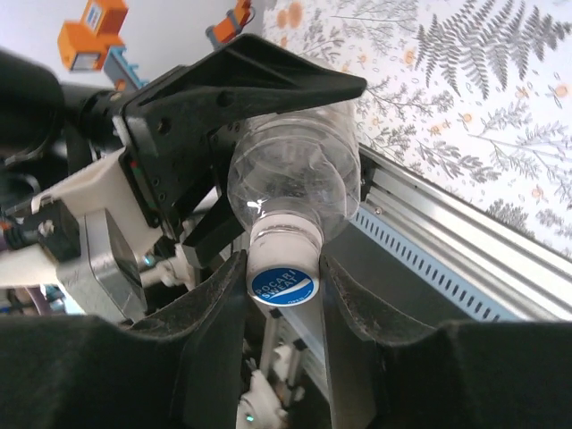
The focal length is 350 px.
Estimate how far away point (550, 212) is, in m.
0.34
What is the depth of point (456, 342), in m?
0.03
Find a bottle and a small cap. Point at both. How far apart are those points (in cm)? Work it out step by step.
Bottle: at (295, 164), depth ≈ 16.2 cm
Small cap: at (282, 270), depth ≈ 12.8 cm
Gap across the image ≈ 4.3 cm
Depth gap = 16.2 - 12.8 = 3.4 cm
Straight-line distance = sqrt(gap across the image^2 + depth gap^2) = sqrt(4.3^2 + 3.4^2) = 5.5 cm
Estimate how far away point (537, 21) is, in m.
0.32
